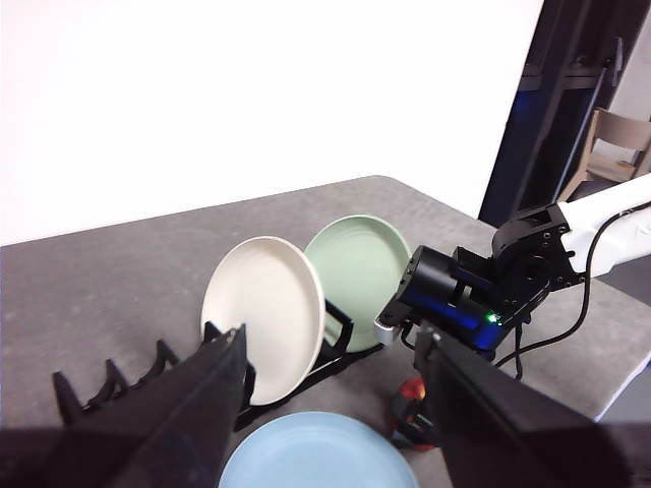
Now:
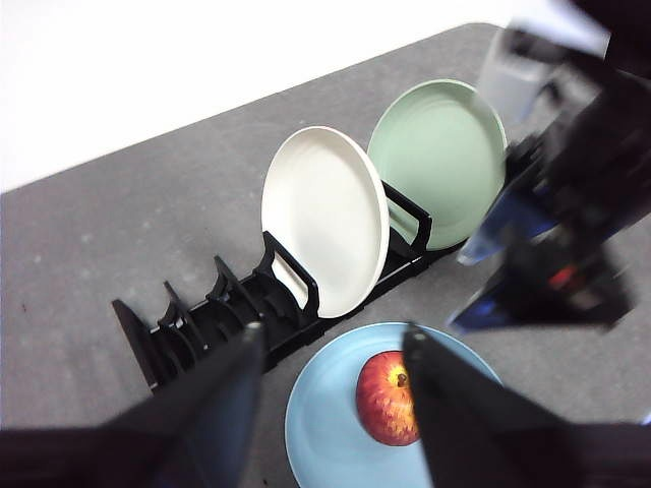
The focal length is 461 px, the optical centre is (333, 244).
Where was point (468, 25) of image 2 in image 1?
[374, 177]
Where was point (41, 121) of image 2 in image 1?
out of view
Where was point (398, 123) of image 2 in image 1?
[328, 244]
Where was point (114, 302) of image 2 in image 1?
[53, 373]
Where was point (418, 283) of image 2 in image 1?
[337, 380]
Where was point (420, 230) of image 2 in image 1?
[343, 333]
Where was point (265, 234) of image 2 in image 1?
[207, 324]
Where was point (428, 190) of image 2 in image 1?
[349, 301]
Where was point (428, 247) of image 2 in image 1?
[348, 349]
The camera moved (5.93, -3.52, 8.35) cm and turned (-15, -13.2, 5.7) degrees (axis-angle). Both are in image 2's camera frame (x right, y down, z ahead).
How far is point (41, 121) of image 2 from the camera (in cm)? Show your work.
Same point in image 1: out of view, so can't triangulate
Estimated depth ≈ 70.7 cm
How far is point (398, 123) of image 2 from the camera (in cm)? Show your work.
Same point in image 1: (328, 244)
Lens distortion: small
With the camera's turn undone = (328, 244) rotated by (15, 13.2, -5.7) degrees = (432, 114)
Parallax in x = 432 - 398 = 34 px
Pixels from centre = 432 - 333 = 99 px
Depth = (focal length · move right - pixels from centre · move ahead) / parallax = (461 · 5.93 - 99 · 8.35) / 34 = (2733.73 - 826.65) / 34 = 1907.08 / 34 = 56.1 cm
